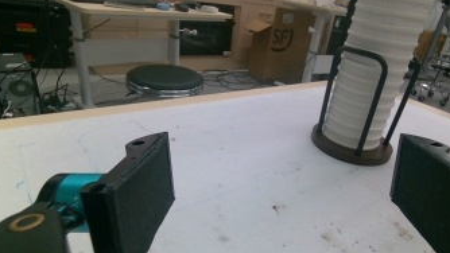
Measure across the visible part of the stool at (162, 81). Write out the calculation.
Real span ≈ 30.0 cm
Opposite edges: (125, 81), (202, 81)
Span in the image = 202 − 125 = 77 px
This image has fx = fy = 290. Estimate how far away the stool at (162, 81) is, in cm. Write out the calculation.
Depth = focal length × real span / span in the image = 290 × 30.0 / 77 = 113.0 cm
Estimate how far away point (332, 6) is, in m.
2.160
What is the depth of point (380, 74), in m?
0.318
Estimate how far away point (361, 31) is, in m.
0.317
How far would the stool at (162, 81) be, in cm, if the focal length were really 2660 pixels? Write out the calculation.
Depth = focal length × real span / span in the image = 2660 × 30.0 / 77 = 1036.4 cm
